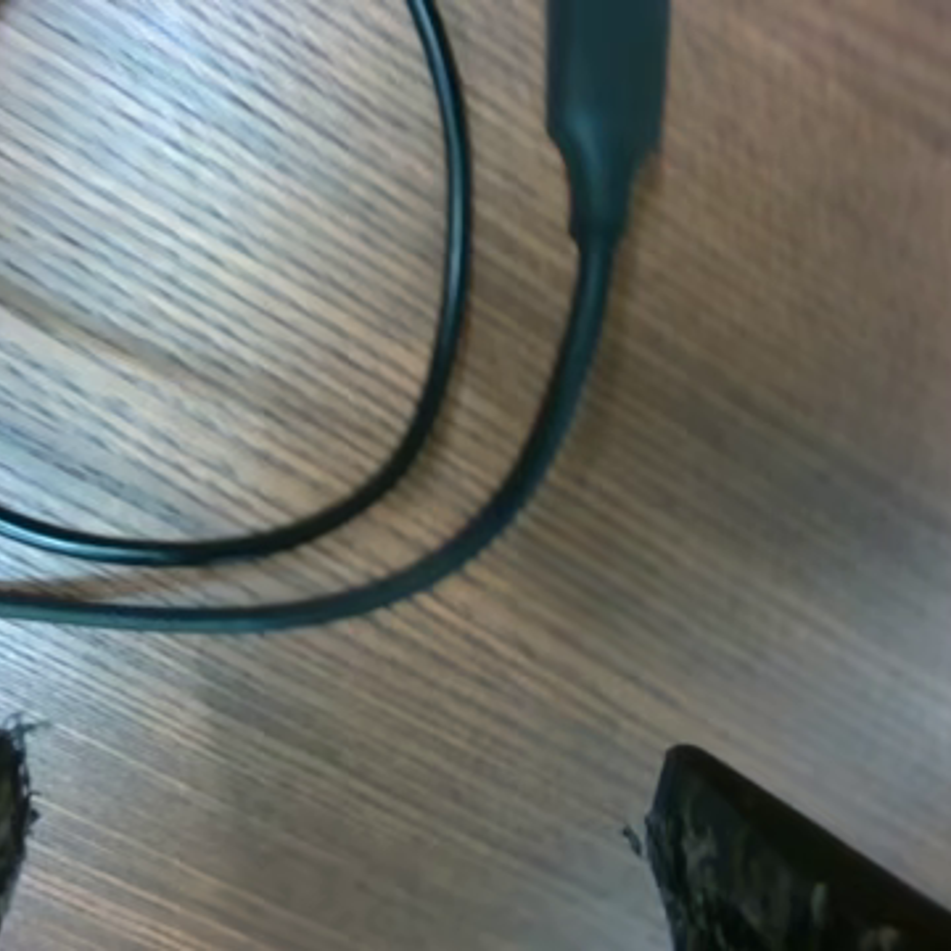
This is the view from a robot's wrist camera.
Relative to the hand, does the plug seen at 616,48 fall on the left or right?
Hmm, right.
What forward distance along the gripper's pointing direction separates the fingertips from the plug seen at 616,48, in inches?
Around 2.2 in to go.
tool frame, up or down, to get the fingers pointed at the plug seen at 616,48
Shift up.
